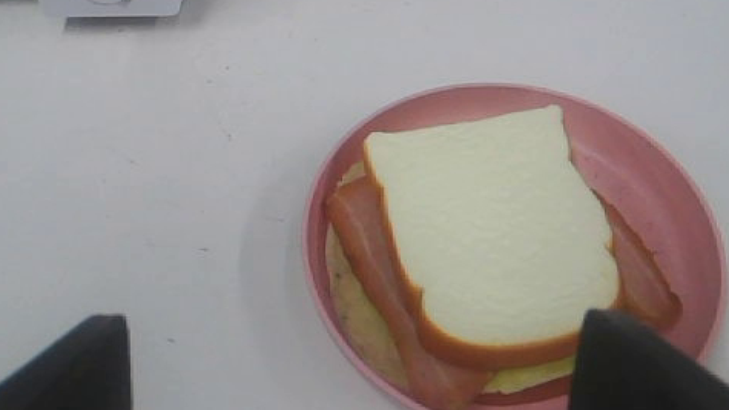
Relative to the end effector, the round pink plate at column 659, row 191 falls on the right.
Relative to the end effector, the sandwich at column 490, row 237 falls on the right.
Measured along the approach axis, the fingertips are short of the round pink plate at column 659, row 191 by 28cm.
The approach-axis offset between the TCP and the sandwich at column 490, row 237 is 22cm.
